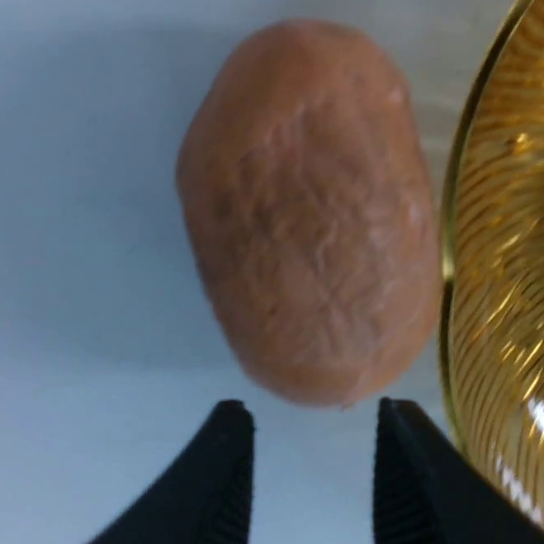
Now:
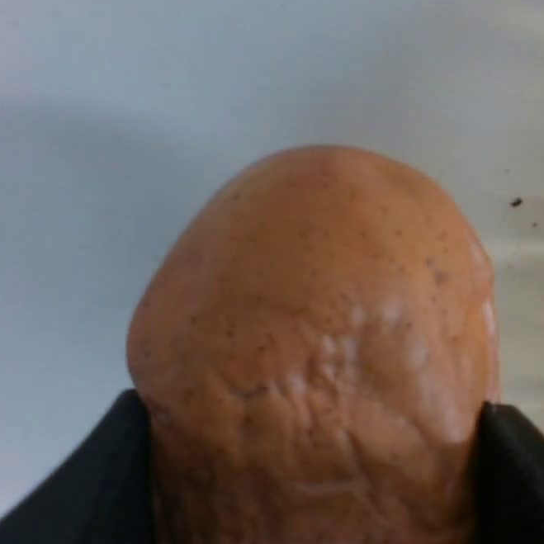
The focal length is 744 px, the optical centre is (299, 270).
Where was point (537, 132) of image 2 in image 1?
[423, 32]
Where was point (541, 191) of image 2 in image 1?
[429, 75]
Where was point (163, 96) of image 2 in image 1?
[158, 11]
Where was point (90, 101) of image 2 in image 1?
[106, 15]
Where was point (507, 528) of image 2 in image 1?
on the gripper
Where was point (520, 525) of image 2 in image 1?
on the gripper
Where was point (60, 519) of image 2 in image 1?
on the gripper
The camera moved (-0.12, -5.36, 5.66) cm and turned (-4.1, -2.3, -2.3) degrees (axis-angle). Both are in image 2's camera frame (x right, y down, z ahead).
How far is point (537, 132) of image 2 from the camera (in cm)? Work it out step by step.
In image 1: (423, 32)
Lens distortion: small
With the camera's turn undone = (423, 32) rotated by (4.1, 2.3, 2.3) degrees = (468, -24)
Parallax in y = -24 - 132 = -156 px
Pixels from centre = -24 - 270 = -294 px
Depth = (focal length * move down - pixels from centre * move ahead) / parallax = (744 * (-5.36) - (-294) * 5.66) / (-156) = (-3987.84 - (-1664.04)) / (-156) = -2323.8 / (-156) = 14.9 cm
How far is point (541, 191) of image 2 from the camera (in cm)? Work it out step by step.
In image 1: (429, 75)
Lens distortion: small
With the camera's turn undone = (429, 75) rotated by (4.1, 2.3, 2.3) degrees = (472, 21)
Parallax in y = 21 - 191 = -170 px
Pixels from centre = 21 - 270 = -249 px
Depth = (focal length * move down - pixels from centre * move ahead) / parallax = (744 * (-5.36) - (-249) * 5.66) / (-170) = (-3987.84 - (-1409.34)) / (-170) = -2578.5 / (-170) = 15.2 cm
